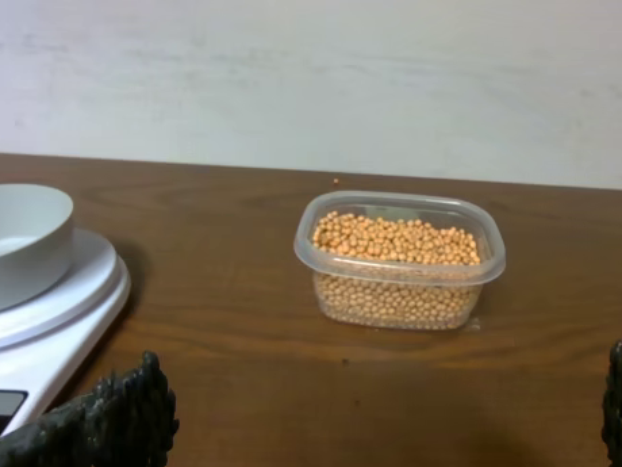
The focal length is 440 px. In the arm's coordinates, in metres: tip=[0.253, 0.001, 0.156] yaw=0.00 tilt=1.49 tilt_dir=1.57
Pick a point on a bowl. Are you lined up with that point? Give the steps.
Bowl: at (11, 225)
Where the gripper would land, going straight down: below the picture
Offset right in the picture: about -0.284 m
Offset up in the picture: about 0.232 m
Picture right, in the arm's axes = (cos(yaw), sin(yaw)) = (cos(0.00), sin(0.00)) = (1.000, 0.000)
Picture up, in the arm's axes = (-sin(yaw), cos(yaw)) = (0.000, 1.000)
Move = offset right * picture right + offset up * picture up = -0.284 * (1.000, 0.000) + 0.232 * (0.000, 1.000) = (-0.284, 0.232) m
Goal = tip + move = (0.253, 0.001) + (-0.284, 0.232) = (-0.031, 0.233) m
Length of the move = sqrt((-0.284)^2 + 0.232^2) = 0.367 m
Lined up (within 0.02 m)? 0.367 >= 0.02, so no
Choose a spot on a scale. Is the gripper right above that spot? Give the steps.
Scale: at (20, 347)
Where the gripper would land, going straight down: below the picture
Offset right in the picture: about -0.227 m
Offset up in the picture: about 0.144 m
Picture right, in the arm's axes = (cos(yaw), sin(yaw)) = (cos(0.00), sin(0.00)) = (1.000, 0.000)
Picture up, in the arm's axes = (-sin(yaw), cos(yaw)) = (0.000, 1.000)
Move = offset right * picture right + offset up * picture up = -0.227 * (1.000, 0.000) + 0.144 * (0.000, 1.000) = (-0.227, 0.144) m
Goal = tip + move = (0.253, 0.001) + (-0.227, 0.144) = (0.026, 0.145) m
Length of the move = sqrt((-0.227)^2 + 0.144^2) = 0.269 m
Lined up (within 0.02 m)? 0.269 >= 0.02, so no
